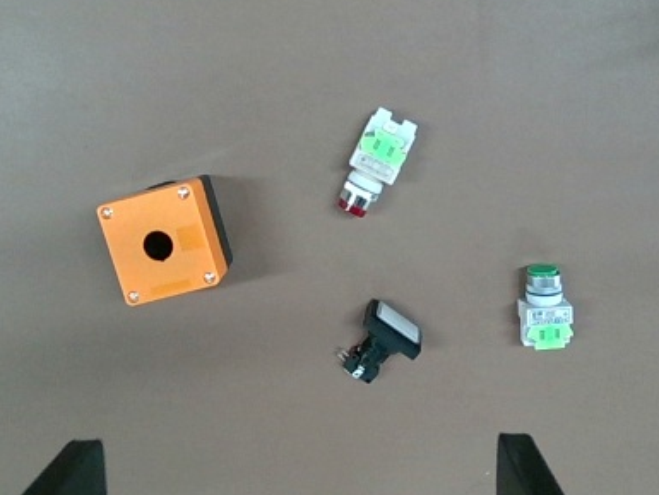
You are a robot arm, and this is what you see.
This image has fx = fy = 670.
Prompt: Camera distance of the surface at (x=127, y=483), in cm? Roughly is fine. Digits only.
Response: 60

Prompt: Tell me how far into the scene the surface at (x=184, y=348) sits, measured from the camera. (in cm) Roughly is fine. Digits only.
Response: 57

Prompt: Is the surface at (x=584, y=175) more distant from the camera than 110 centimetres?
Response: No.

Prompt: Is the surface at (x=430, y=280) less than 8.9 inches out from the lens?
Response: No.

